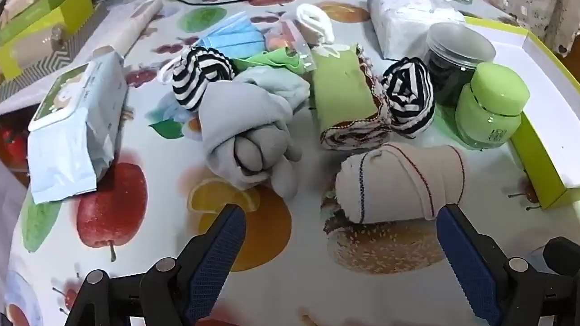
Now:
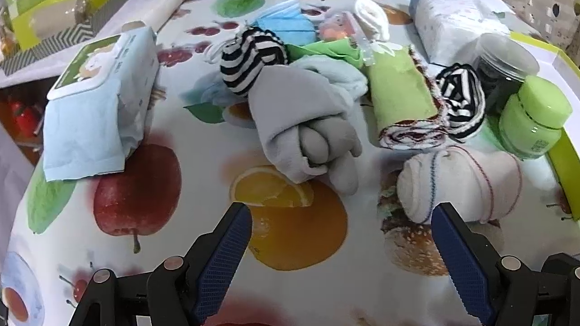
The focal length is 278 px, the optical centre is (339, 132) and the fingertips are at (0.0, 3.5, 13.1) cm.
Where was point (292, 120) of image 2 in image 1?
[229, 132]
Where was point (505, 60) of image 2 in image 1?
[455, 49]
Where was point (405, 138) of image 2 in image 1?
[348, 139]
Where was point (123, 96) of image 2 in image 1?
[91, 122]
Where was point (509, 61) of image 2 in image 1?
[459, 50]
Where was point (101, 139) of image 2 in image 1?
[77, 163]
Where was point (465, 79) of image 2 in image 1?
[413, 73]
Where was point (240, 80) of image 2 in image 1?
[189, 97]
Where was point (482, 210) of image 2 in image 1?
[421, 207]
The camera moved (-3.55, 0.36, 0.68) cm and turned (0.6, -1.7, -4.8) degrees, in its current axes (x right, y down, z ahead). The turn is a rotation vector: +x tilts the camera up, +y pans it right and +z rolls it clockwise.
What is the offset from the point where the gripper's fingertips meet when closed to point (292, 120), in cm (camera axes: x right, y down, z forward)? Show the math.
In image 1: (229, 132)
Lens distortion: too large to triangulate
Depth by eye ~ 15.1 cm
Right of the camera = (x - centre x) * depth / focal length = (292 - 339) * 15.1 / 278 = -2.6 cm
Down from the camera = (y - centre y) * depth / focal length = (120 - 132) * 15.1 / 278 = -0.7 cm
Offset = (right, down, depth) - fingertips = (-2.6, -0.7, 15.1) - (0.0, 3.5, 13.1) = (-2.6, -4.2, 2.0) cm
Between the fingers? no
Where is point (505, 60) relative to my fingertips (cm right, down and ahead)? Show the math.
In image 1: (455, 49)
Lens distortion: too large to triangulate
Depth by eye ~ 20.8 cm
Right of the camera ~ 14.7 cm
Down from the camera ~ -6.3 cm
Offset = (right, down, depth) - fingertips = (14.7, -6.3, 20.8) - (0.0, 3.5, 13.1) = (14.7, -9.8, 7.7) cm
Between the fingers? no
